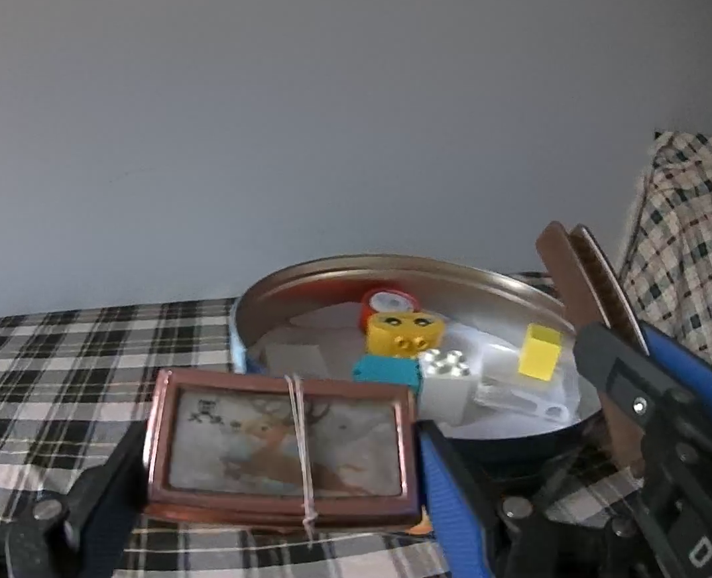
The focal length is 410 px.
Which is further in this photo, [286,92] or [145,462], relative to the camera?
[286,92]

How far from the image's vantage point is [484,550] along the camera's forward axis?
0.213 feet

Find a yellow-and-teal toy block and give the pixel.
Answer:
(400,349)

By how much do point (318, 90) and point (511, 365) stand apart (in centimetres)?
31.8

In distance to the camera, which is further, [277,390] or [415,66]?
[415,66]

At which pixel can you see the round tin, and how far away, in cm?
[467, 275], 37.4 cm

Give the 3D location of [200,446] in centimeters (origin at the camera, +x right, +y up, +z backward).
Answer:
(-3.7, -3.8, -8.8)

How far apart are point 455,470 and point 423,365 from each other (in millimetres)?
163

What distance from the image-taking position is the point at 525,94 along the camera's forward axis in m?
0.47

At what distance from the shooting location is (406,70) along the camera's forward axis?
1.338 feet

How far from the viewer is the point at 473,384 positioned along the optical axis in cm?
27.2

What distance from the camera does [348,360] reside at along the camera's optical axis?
318mm

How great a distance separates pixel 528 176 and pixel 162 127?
0.46 meters

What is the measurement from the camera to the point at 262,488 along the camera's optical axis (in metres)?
0.09

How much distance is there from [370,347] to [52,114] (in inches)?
15.23

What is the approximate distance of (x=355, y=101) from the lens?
40.4 centimetres

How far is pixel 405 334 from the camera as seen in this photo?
30.5 centimetres

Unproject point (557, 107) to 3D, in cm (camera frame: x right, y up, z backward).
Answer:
(29.8, 25.9, -49.2)

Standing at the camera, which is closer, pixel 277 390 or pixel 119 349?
pixel 277 390

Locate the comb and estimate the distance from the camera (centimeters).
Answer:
[593, 293], 12.4 centimeters
